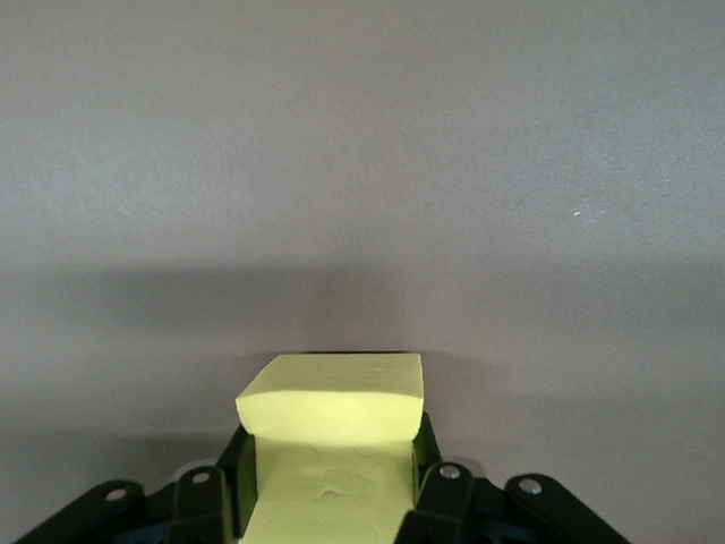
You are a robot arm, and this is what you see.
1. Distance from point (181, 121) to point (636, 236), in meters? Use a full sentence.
Measured in 3D, the distance from point (636, 236) to point (181, 121) is 0.209 meters.
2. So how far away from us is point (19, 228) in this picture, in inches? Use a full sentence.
The distance from the camera to point (19, 228) is 8.4 inches.
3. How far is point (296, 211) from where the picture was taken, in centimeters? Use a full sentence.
Along the camera's viewing axis, point (296, 211) is 20.1 centimeters out.
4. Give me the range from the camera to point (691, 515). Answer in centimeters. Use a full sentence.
Point (691, 515) has a depth from the camera of 19.5 centimeters.
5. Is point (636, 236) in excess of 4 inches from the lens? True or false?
True.
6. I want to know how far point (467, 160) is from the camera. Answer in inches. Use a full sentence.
Relative to the camera, point (467, 160) sits at a depth of 7.5 inches.
